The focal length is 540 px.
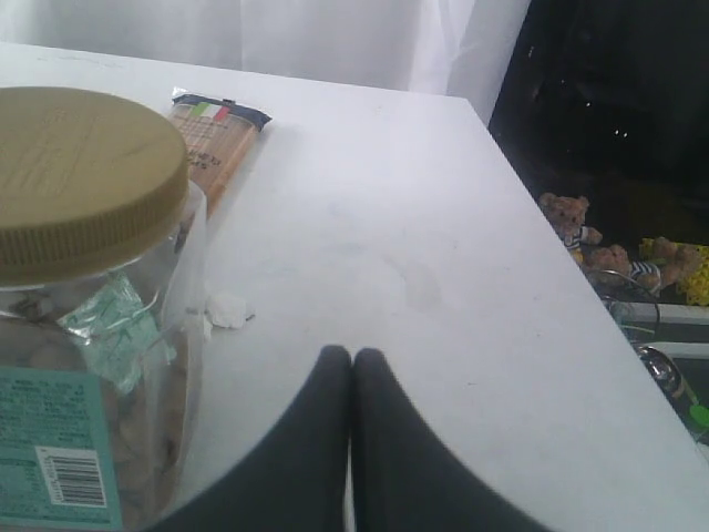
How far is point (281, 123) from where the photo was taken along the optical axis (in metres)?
0.558

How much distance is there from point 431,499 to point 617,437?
273 mm

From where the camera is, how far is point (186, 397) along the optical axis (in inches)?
9.44

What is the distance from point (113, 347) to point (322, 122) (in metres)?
0.436

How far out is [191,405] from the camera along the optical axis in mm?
263

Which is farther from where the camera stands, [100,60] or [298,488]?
[100,60]

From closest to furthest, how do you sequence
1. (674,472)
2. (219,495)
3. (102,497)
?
(219,495), (102,497), (674,472)

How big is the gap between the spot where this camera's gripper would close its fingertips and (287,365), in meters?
0.193

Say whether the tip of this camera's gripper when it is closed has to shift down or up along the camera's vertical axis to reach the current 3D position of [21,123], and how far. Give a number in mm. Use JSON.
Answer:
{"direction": "up", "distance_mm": 70}

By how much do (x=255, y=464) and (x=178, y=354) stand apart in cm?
15.2

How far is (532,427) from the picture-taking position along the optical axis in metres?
0.293

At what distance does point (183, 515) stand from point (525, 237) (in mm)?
418

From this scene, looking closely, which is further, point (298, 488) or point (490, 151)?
point (490, 151)

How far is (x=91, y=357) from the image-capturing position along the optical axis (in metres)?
0.167

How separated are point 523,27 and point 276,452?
0.717 metres

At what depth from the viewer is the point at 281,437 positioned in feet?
0.264

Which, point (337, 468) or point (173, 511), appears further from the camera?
point (173, 511)

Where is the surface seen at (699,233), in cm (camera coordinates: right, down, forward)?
(65.6, -1.6, 104.5)

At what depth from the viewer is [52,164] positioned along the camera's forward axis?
16.4 cm

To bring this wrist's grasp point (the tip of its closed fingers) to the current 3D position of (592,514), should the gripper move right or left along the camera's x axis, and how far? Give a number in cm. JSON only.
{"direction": "right", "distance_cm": 11.2}

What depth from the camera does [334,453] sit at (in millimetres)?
77

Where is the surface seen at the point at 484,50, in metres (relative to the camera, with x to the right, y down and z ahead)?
(0.168, -0.244, 0.702)

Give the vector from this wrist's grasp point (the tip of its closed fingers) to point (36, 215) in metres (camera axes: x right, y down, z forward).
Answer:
(-0.083, -0.039, 0.025)

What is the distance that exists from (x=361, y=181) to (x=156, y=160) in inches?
12.57

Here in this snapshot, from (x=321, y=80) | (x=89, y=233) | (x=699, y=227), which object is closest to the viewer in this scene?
(x=89, y=233)

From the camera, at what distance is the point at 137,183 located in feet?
0.536

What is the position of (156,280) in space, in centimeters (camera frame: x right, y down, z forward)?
(-6.4, 1.3, 17.8)
